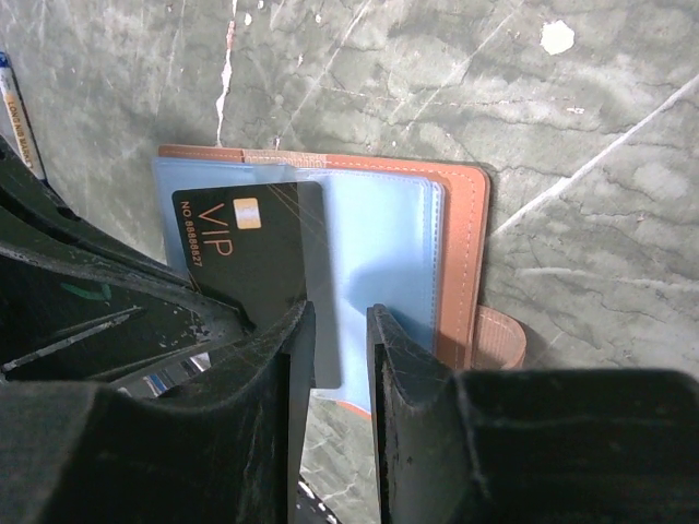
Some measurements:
the pen camera range: 34 centimeters
left/right shift for the pen: 27 centimeters left
